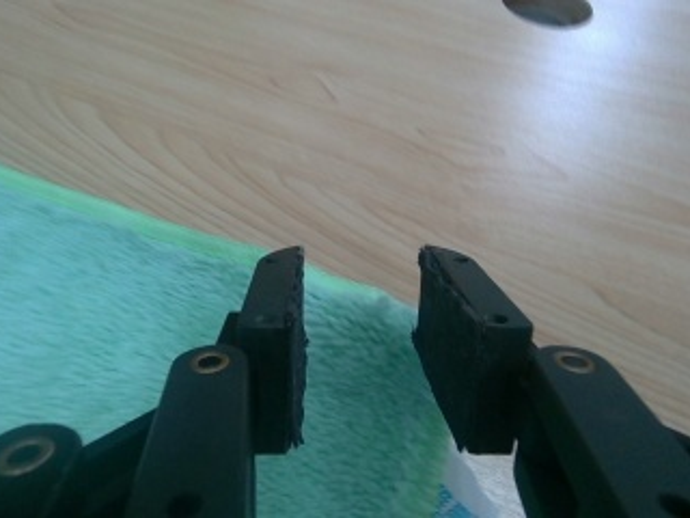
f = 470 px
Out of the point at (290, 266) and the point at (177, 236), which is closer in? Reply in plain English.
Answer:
Between the point at (290, 266) and the point at (177, 236), the lens is nearest to the point at (290, 266).
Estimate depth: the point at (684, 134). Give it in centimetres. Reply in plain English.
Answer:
Relative to the camera, the point at (684, 134) sits at a depth of 20.9 cm.
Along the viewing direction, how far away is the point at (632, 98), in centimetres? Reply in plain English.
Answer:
Looking through the camera, the point at (632, 98) is about 22.2 cm away.
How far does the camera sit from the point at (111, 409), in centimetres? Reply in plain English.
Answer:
The point at (111, 409) appears at a camera distance of 12.4 cm.
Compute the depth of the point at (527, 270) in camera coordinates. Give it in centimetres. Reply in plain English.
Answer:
In this image, the depth of the point at (527, 270) is roughly 16.2 cm.
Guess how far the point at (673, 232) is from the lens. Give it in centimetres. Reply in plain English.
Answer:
The camera sees the point at (673, 232) at a depth of 17.8 cm.
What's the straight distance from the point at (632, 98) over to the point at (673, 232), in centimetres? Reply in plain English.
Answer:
Going straight from the point at (632, 98) to the point at (673, 232) covers 7.9 cm.
